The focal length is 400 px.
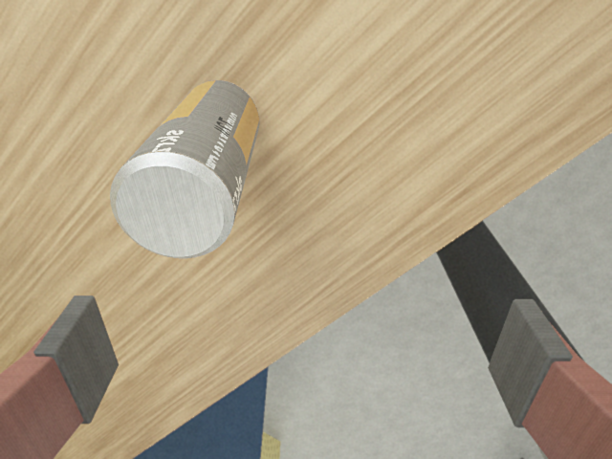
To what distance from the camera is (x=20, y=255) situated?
34.8cm

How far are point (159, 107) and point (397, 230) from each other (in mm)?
206

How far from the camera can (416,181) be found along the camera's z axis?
1.027 ft

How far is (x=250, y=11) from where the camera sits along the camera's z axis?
0.249 meters

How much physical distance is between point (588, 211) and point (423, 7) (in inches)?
59.56

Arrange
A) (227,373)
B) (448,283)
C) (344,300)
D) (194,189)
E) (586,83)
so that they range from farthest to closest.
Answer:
(448,283), (227,373), (344,300), (586,83), (194,189)

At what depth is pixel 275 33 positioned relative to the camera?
0.840 feet

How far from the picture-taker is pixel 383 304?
1669 mm

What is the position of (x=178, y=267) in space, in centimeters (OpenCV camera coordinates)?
(-11.3, 3.3, 35.6)

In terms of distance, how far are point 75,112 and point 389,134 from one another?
0.730 feet

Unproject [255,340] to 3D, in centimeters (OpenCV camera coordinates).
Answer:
(-5.1, 11.3, 40.8)

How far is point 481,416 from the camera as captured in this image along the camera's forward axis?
2.103 m

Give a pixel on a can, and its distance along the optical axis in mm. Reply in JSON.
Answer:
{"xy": [188, 173], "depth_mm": 162}

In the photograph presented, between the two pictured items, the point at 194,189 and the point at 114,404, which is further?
the point at 114,404

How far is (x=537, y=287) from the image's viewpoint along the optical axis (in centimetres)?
162.6

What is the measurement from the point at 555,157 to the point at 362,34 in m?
0.173

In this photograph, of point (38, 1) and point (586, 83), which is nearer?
point (38, 1)

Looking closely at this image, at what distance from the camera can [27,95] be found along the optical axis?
10.83 inches
